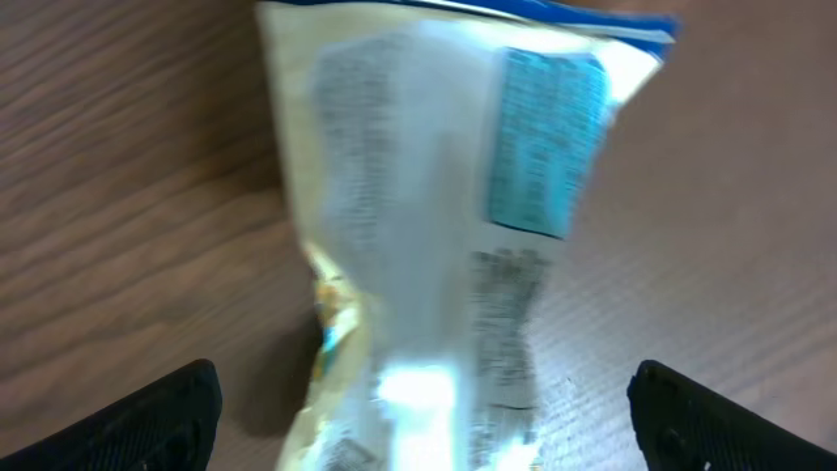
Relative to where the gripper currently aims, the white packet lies 0.01 metres right and 0.05 metres up.
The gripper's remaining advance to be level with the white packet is 0.06 metres.
